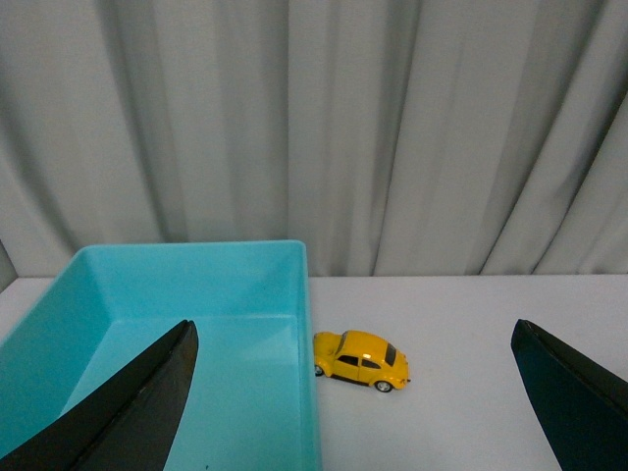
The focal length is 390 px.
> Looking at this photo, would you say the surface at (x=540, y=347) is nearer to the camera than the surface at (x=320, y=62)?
yes
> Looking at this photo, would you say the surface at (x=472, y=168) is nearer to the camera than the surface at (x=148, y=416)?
no
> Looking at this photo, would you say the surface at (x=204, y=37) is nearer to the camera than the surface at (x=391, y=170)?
yes
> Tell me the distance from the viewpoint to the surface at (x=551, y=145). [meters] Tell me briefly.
The camera is 0.434m from the surface at (x=551, y=145).
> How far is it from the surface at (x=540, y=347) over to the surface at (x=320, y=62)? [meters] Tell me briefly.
Best guess: 0.348m.
